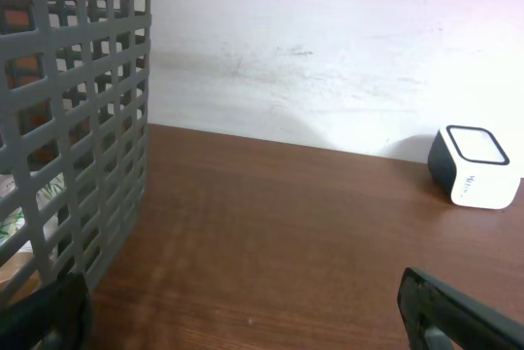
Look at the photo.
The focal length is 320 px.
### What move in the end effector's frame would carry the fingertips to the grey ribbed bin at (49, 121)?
left: 0.112 m, up: 0.021 m, forward: 0.104 m

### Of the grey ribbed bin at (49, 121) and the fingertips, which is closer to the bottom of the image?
the fingertips

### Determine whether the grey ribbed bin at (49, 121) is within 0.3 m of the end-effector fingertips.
yes

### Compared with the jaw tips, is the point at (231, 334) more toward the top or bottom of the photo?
bottom

